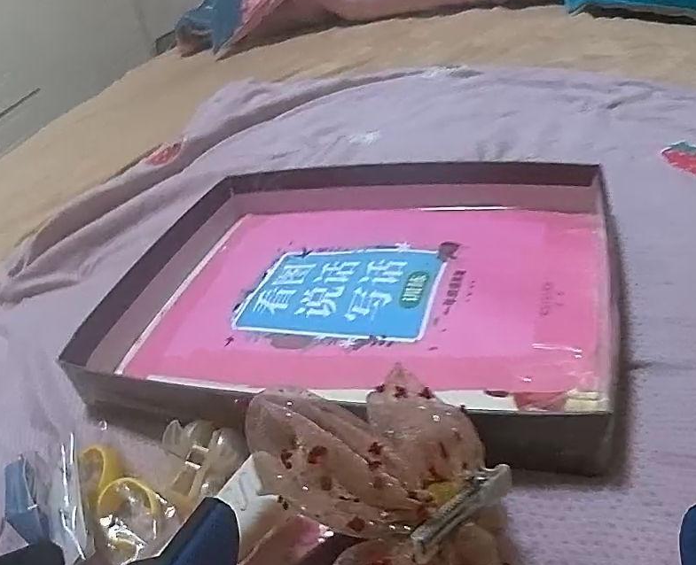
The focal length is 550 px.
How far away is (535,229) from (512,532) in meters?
0.224

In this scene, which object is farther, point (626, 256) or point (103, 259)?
point (103, 259)

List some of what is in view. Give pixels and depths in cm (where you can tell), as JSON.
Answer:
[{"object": "shallow dark box", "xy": [607, 434], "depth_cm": 18.4}, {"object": "dotted mesh bow clip", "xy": [386, 465]}]

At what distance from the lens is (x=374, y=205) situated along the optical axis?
42.0 centimetres

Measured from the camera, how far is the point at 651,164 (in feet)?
1.301

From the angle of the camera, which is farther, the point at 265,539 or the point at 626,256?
the point at 626,256

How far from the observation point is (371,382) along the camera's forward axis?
0.273 meters

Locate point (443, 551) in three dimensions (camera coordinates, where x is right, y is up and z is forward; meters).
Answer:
(0.027, -0.082, 0.150)

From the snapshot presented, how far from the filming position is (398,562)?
0.467 ft

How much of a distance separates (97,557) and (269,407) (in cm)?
15.9

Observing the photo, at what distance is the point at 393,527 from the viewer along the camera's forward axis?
145mm

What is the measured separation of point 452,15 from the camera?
1.176m

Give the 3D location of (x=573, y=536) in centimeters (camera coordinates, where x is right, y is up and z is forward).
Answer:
(8.4, -9.7, 17.9)

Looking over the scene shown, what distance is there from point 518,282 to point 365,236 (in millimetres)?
124

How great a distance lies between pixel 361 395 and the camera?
0.872ft

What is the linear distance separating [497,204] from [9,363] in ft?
1.321

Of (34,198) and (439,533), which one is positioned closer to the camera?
(439,533)

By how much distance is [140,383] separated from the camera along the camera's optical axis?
0.864ft
